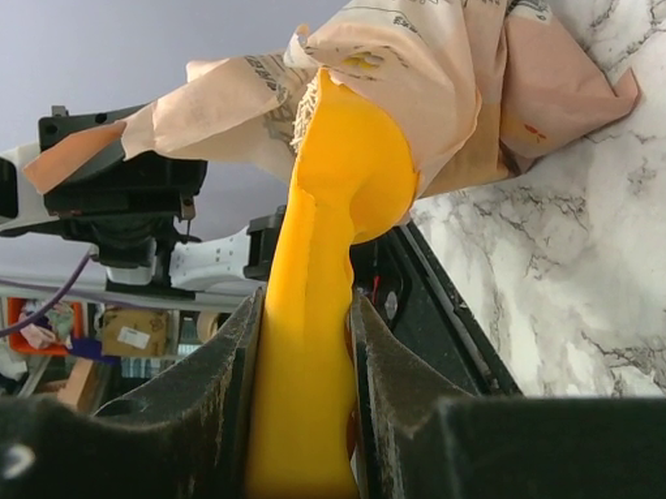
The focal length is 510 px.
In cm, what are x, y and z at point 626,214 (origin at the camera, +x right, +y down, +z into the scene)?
(13.6, -1.6, 23.5)

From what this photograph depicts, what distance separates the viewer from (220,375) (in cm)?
8.8

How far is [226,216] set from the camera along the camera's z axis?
2.839 ft

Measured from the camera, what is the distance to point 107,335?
2401 mm

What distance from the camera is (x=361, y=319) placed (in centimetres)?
11.8

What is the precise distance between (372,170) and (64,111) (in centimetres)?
27.4

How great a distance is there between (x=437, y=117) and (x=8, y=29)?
706 mm

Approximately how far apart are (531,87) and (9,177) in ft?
1.087

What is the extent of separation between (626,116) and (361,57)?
129 millimetres

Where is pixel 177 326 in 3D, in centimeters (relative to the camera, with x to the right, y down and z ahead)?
(-77.0, 38.1, 254.5)

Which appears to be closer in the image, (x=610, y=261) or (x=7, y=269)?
(x=610, y=261)

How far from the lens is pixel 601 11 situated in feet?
0.860

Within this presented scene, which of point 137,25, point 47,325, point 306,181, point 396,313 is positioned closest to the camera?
point 306,181

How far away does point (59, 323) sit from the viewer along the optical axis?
2415 millimetres

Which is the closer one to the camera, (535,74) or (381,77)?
(381,77)

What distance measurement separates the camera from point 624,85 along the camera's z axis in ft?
0.791

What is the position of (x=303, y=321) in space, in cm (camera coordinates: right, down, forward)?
(-0.7, 1.7, 12.3)

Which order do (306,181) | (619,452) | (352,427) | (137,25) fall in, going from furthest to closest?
(137,25) → (306,181) → (352,427) → (619,452)

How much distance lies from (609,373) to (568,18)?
197 mm

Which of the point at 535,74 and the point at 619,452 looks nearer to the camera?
the point at 619,452

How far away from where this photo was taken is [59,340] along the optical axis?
242.5 cm

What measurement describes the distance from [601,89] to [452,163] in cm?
8.2

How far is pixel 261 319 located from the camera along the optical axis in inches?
5.09
